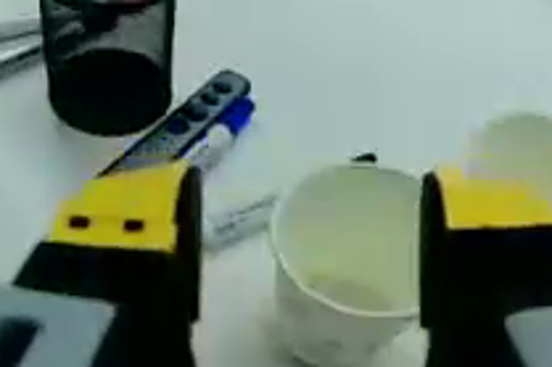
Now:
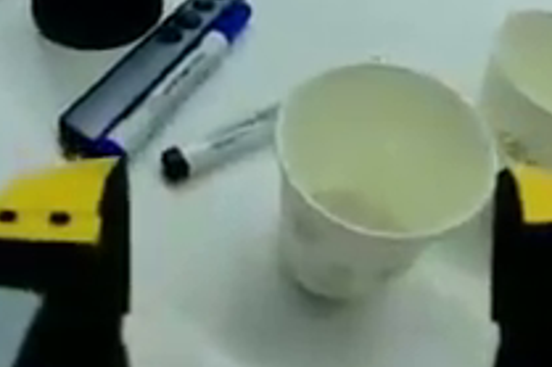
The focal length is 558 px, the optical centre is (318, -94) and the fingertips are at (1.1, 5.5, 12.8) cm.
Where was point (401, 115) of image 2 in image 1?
[390, 212]
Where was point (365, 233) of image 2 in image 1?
[353, 312]
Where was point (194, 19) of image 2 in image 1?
[201, 112]
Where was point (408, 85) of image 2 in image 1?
[398, 185]
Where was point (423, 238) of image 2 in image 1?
[405, 316]
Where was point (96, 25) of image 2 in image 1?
[108, 111]
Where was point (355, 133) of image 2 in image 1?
[344, 226]
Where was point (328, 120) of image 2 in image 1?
[323, 214]
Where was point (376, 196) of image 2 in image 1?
[364, 281]
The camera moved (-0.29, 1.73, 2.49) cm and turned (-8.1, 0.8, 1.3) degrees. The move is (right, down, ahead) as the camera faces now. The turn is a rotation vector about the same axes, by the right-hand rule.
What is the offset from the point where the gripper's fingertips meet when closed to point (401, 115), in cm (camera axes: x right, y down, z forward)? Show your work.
Same point in image 1: (390, 212)
Lens distortion: too large to triangulate
Estimated depth ≈ 20.2 cm
Right of the camera ≈ 3.2 cm
Down from the camera ≈ 8.1 cm
From the fingertips = (right, down, depth) - fingertips = (3.2, 8.1, 20.2) - (1.1, 5.5, 12.8) = (2.1, 2.6, 7.4) cm
Between the fingers? no
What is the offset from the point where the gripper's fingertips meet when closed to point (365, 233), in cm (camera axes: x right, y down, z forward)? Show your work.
Same point in image 1: (353, 312)
Lens distortion: too large to triangulate
Estimated depth ≈ 13.8 cm
Right of the camera ≈ 1.3 cm
Down from the camera ≈ 9.3 cm
From the fingertips = (right, down, depth) - fingertips = (1.3, 9.3, 13.8) - (1.1, 5.5, 12.8) = (0.2, 3.8, 1.0) cm
Between the fingers? no
